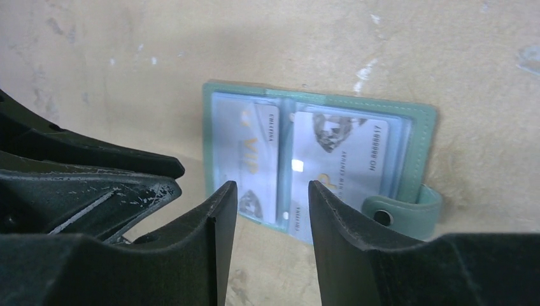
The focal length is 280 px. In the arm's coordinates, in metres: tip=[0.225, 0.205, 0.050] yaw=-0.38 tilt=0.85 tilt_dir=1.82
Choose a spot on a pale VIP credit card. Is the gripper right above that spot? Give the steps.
Pale VIP credit card: pixel (246, 120)
Going straight down, the gripper lands at: (305, 168)
Gap right in the image ≈ -0.048 m
Gap up in the image ≈ 0.028 m
Image right, in the arm's axes = (cos(yaw), sin(yaw)) = (cos(-0.38), sin(-0.38)) = (0.929, -0.371)
Image up, in the arm's axes = (-sin(yaw), cos(yaw)) = (0.371, 0.929)
Move = gap right · image right + gap up · image up = -0.048 · (0.929, -0.371) + 0.028 · (0.371, 0.929) = (-0.034, 0.044) m
Target = tip + move = (0.225, 0.205) + (-0.034, 0.044) = (0.191, 0.249) m
Distance to move = √((-0.034)² + 0.044²) = 0.056 m
Lined up (within 0.02 m)? 0.056 ≥ 0.02, so no
